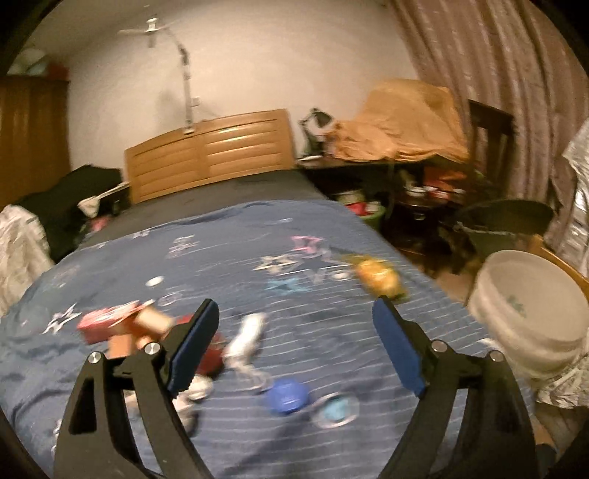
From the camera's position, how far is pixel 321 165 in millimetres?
1331

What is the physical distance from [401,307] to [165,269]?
547mm

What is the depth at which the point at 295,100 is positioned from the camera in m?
1.637

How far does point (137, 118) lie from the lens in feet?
4.683

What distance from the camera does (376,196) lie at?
1.361 metres

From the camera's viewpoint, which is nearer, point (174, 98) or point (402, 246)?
point (402, 246)

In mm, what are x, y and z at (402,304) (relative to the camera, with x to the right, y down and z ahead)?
(152, 88, 289)

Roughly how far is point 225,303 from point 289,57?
2.032 m

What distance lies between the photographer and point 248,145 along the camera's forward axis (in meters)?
1.683

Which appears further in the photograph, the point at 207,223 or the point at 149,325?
the point at 207,223

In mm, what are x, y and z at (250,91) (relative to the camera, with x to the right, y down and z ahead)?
(-383, -1270, 1551)

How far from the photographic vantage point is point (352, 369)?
0.209 m

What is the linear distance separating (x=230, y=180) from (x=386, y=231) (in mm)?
1196

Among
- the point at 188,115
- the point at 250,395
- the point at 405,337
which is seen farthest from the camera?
the point at 188,115

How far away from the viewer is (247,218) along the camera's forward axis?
0.762m

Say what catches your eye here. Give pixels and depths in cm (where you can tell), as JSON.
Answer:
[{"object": "blue bedspread", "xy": [258, 251], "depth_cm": 52.7}, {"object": "blue round lid", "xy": [287, 396], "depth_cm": 18.9}, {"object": "white bucket", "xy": [530, 313]}, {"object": "white crumpled wrapper", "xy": [245, 337], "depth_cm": 26.9}, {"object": "wooden headboard", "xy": [210, 155], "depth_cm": 165.7}, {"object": "red box", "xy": [107, 322]}]

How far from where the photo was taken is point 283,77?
1.538 meters

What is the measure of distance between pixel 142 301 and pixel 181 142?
1.663 m
